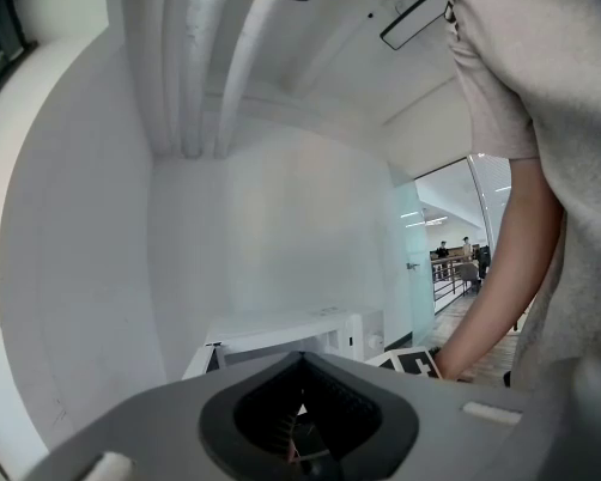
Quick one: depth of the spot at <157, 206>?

approximately 97 centimetres

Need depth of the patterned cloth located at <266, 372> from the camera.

I don't see any patterned cloth in this image.

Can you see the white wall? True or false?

true

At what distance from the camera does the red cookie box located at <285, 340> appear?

I'd need a view that shows the red cookie box, and this one doesn't.

